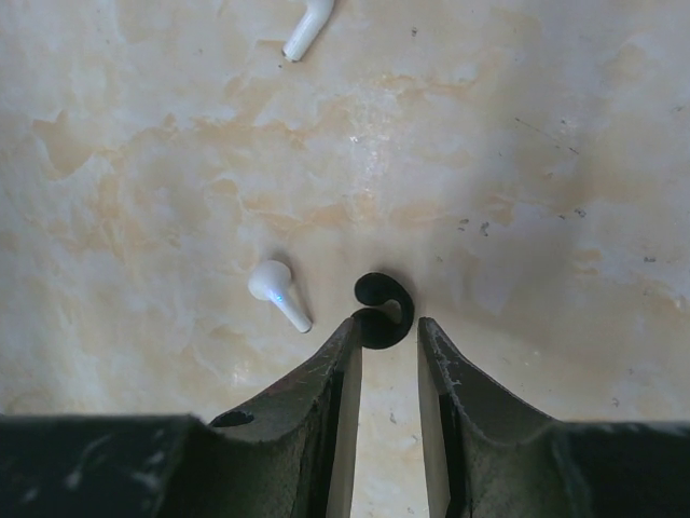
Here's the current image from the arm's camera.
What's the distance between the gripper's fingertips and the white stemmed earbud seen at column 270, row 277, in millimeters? ~55 millimeters.
